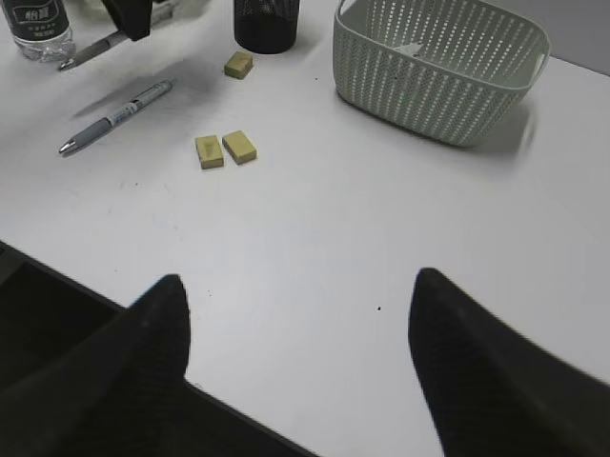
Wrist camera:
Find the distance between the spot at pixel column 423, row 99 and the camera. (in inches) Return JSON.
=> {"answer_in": 18.2}
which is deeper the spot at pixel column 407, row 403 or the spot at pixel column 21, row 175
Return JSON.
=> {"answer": "spot at pixel column 21, row 175"}
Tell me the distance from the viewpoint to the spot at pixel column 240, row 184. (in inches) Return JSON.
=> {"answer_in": 17.3}
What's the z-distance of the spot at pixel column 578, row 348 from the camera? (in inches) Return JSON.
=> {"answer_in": 14.6}
